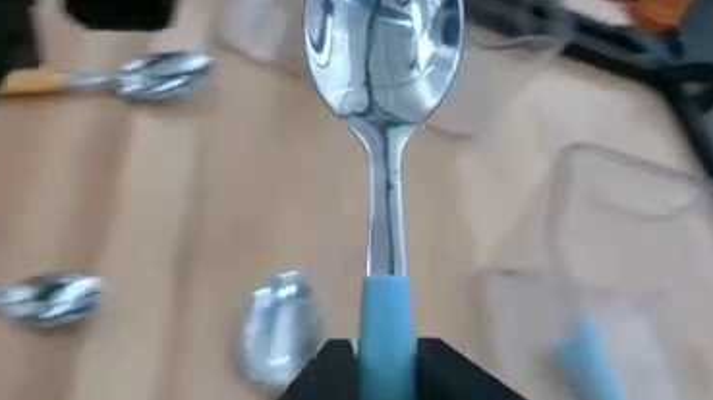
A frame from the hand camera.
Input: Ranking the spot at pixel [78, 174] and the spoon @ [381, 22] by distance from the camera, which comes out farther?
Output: Farther: the spot at pixel [78, 174]
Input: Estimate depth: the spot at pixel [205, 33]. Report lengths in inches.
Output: The depth is 18.4 in.
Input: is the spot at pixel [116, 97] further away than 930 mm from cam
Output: Nope.
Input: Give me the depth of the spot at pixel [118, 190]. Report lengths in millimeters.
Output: The camera is 344 mm from the spot at pixel [118, 190].
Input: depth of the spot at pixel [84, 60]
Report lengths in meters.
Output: It's about 0.401 m away.
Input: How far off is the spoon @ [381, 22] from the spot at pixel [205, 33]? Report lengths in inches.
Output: 15.0 in
